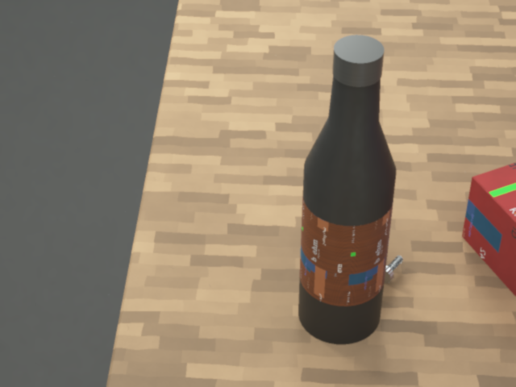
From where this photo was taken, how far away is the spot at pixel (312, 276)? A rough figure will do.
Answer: 76 centimetres
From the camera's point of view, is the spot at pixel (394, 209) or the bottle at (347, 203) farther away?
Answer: the spot at pixel (394, 209)
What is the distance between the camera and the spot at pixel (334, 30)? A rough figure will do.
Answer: 110 centimetres
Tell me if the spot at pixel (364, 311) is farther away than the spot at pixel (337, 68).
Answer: yes
